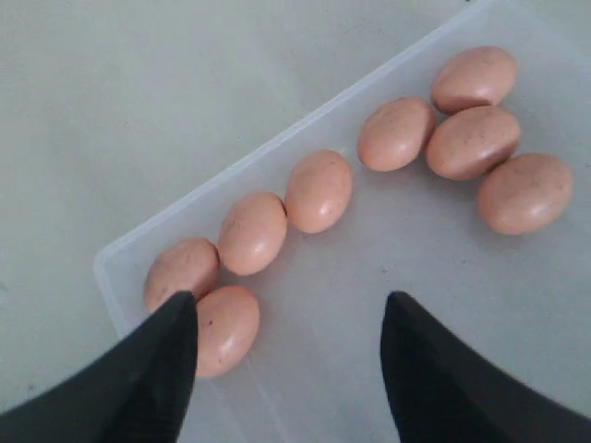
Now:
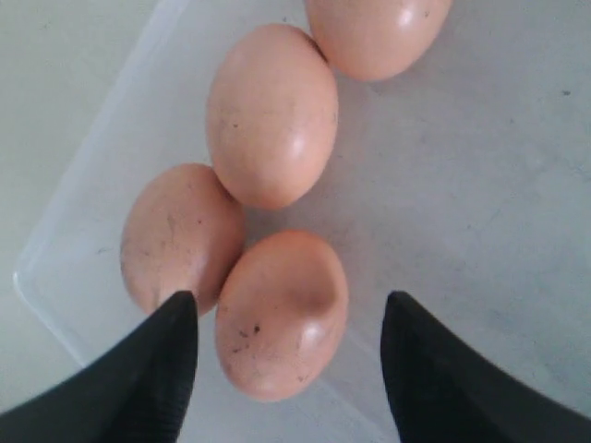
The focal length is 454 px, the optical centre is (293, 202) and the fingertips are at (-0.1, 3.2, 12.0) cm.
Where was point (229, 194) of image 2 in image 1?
[217, 261]
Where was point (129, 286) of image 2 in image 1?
[148, 285]
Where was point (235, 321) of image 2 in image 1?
[203, 315]
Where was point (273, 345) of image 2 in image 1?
[215, 334]
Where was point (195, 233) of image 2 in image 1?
[196, 269]
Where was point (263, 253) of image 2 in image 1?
[224, 291]
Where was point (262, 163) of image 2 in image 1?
[243, 247]
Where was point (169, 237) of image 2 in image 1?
[183, 265]
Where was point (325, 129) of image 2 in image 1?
[275, 244]
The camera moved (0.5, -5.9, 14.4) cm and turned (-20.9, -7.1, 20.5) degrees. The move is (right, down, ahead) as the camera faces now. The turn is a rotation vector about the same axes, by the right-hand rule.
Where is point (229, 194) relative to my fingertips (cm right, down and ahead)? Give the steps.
In image 1: (217, 261)
Lens distortion: small
Corrected for the turn = (217, 261) rotated by (20.9, 7.1, -20.5) degrees = (269, 110)
Shift in y = 110 - 194 = -84 px
Pixels from centre = 110 - 202 = -92 px
Depth = (focal length × move down - pixels from centre × move ahead) / shift = (454 × (-5.9) - (-92) × 14.4) / (-84) = (-2678.6 - (-1324.8)) / (-84) = -1353.8 / (-84) = 16.1 cm
Right of the camera = (x - centre x) × depth / focal length = (229 - 293) × 16.1 / 454 = -2.3 cm
Down from the camera = (y - centre y) × depth / focal length = (194 - 202) × 16.1 / 454 = -0.3 cm
From the fingertips = (right, down, depth) - fingertips = (-2.3, -0.3, 16.1) - (-0.1, 3.2, 12.0) = (-2.2, -3.5, 4.1) cm
Between the fingers? no
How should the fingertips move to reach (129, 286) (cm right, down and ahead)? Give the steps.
In image 1: (148, 285)
Lens distortion: small
Corrected for the turn = (148, 285) rotated by (20.9, 7.1, -20.5) degrees = (217, 155)
Shift in y = 155 - 286 = -131 px
Pixels from centre = 155 - 202 = -47 px
Depth = (focal length × move down - pixels from centre × move ahead) / shift = (454 × (-5.9) - (-47) × 14.4) / (-131) = (-2678.6 - (-676.8)) / (-131) = -2001.8 / (-131) = 15.3 cm
Right of the camera = (x - centre x) × depth / focal length = (129 - 293) × 15.3 / 454 = -5.5 cm
Down from the camera = (y - centre y) × depth / focal length = (286 - 202) × 15.3 / 454 = 2.8 cm
From the fingertips = (right, down, depth) - fingertips = (-5.5, 2.8, 15.3) - (-0.1, 3.2, 12.0) = (-5.4, -0.4, 3.3) cm
Between the fingers? no
